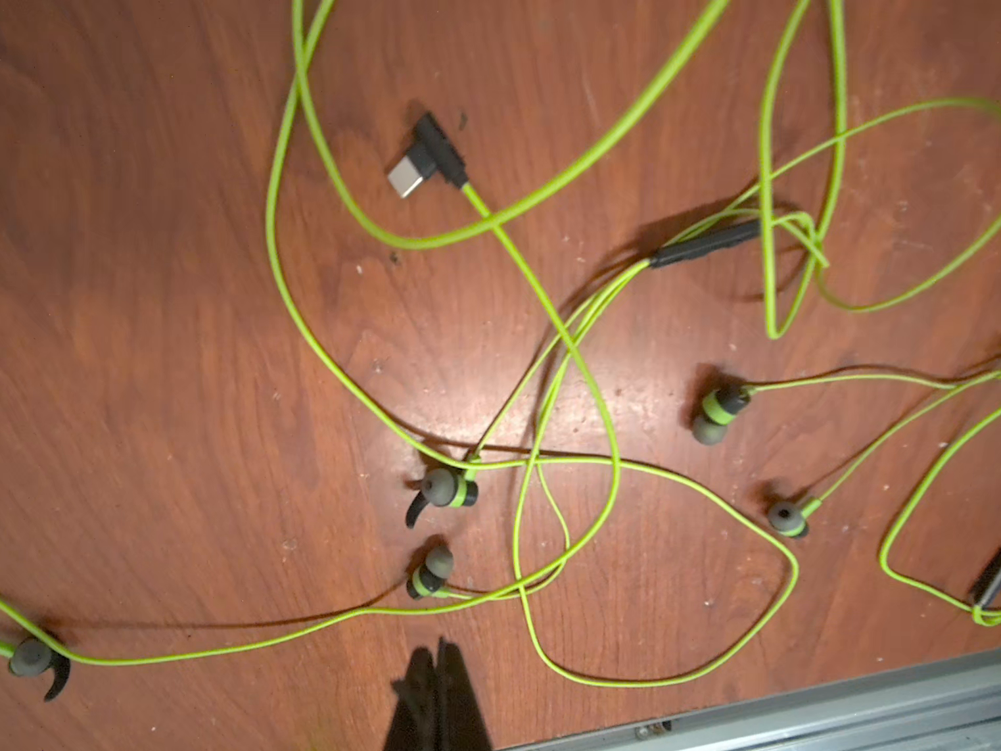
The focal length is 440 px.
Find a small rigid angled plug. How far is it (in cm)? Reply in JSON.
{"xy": [432, 157], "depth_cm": 12.7}
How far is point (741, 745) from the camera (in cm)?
27.0
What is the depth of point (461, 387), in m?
0.164
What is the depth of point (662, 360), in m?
0.167
